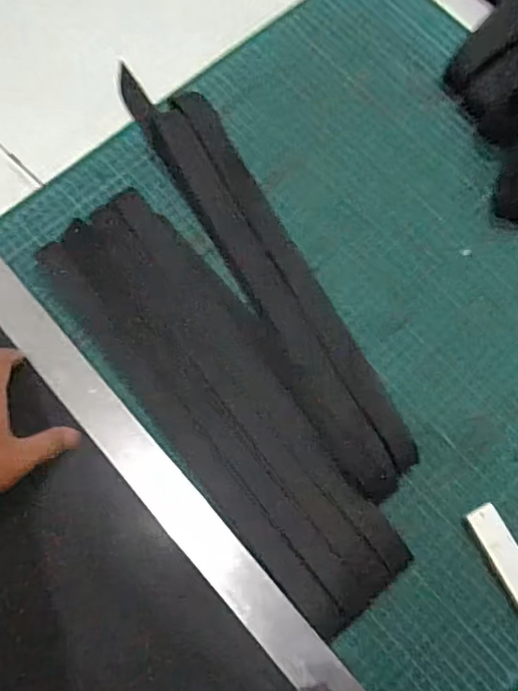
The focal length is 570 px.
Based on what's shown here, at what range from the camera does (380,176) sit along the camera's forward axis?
22.23 inches

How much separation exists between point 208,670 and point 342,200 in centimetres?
42.8

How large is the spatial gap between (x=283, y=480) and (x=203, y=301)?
173 millimetres

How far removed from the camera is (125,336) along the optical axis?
1.668ft

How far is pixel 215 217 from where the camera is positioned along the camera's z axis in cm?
54.7

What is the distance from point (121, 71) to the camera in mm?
596

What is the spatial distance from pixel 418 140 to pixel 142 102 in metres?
0.277

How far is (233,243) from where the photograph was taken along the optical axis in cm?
53.9

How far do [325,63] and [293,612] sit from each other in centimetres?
52.1

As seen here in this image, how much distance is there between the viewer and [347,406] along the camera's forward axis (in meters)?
0.482

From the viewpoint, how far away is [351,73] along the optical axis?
0.591 metres

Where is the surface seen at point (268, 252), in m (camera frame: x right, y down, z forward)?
(0.009, -0.086, 0.534)

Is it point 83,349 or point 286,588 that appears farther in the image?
point 83,349

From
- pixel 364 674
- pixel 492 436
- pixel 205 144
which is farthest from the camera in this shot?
pixel 205 144

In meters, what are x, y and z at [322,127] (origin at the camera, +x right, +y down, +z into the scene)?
(0.064, -0.217, 0.577)

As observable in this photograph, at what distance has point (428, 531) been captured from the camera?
1.531ft

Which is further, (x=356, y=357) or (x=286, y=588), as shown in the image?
(x=356, y=357)

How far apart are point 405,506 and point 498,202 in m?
0.305

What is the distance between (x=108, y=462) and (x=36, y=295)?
0.541 feet

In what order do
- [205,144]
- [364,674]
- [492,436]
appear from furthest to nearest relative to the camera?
[205,144] → [492,436] → [364,674]

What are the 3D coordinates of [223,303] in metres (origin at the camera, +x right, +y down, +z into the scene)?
(-0.032, -0.037, 0.515)

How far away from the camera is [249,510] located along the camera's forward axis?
0.466 meters

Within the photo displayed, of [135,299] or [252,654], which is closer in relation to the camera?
[252,654]
